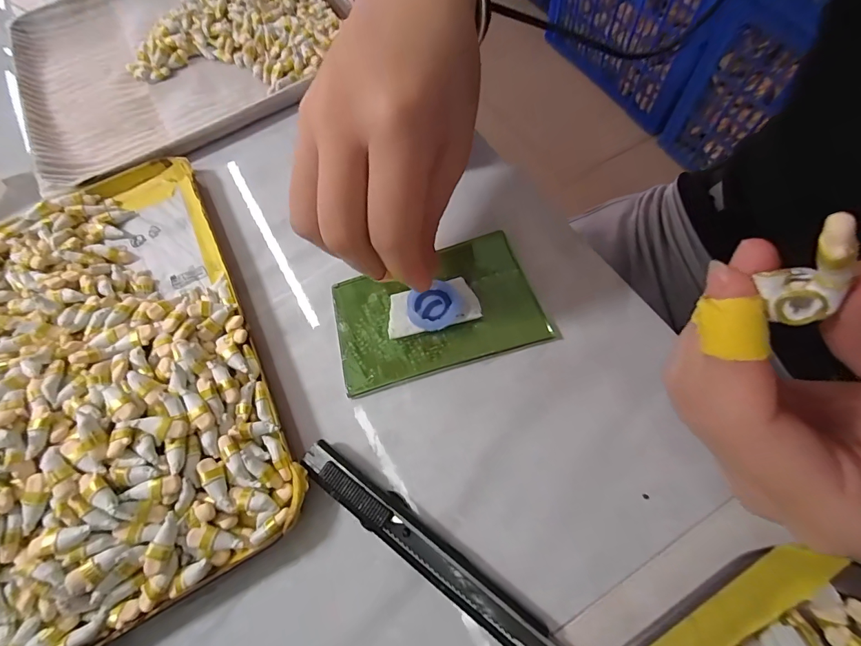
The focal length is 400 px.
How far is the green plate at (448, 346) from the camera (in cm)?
20.7
